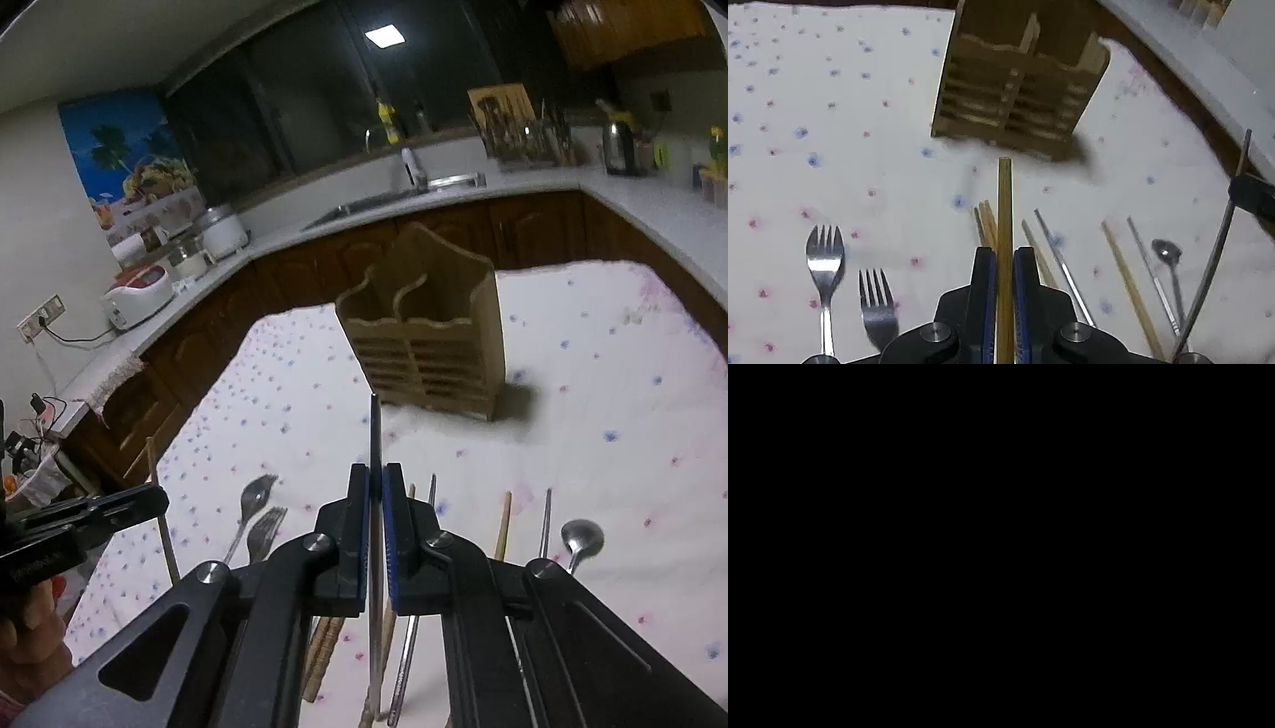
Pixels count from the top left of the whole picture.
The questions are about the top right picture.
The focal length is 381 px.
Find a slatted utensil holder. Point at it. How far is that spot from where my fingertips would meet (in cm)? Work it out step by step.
Where the fingertips would meet: at (1004, 261), depth ≈ 13.1 cm
Slatted utensil holder: at (1022, 87), depth ≈ 35.6 cm
Ahead = object depth − fingertip depth = 35.6 − 13.1 = 22.5 cm
Right of the fingertips ≈ 1.6 cm
Down from the fingertips ≈ -10.6 cm
Straight-line distance = √(ahead² + right² + down²) = √(22.5² + 1.6² + (-10.6)²) = 24.9 cm
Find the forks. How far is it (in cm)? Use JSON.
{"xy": [825, 265], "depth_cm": 25.2}
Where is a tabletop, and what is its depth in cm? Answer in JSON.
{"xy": [755, 123], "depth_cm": 32.5}
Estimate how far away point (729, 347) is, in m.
0.183
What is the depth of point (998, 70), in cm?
34.2
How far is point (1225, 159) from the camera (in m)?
0.595
